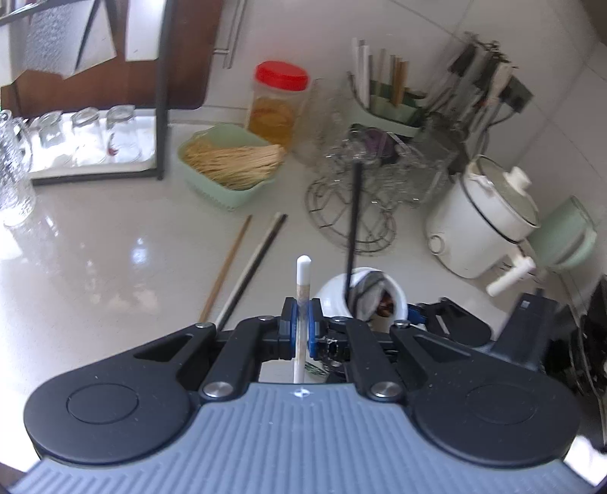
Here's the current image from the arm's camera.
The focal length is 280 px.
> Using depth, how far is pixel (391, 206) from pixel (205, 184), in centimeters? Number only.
32.4
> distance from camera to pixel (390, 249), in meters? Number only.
0.474
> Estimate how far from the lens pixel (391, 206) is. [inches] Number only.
19.7
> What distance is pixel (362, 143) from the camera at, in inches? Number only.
15.9
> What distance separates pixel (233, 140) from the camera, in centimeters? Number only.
44.6
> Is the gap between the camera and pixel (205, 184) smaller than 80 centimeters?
yes
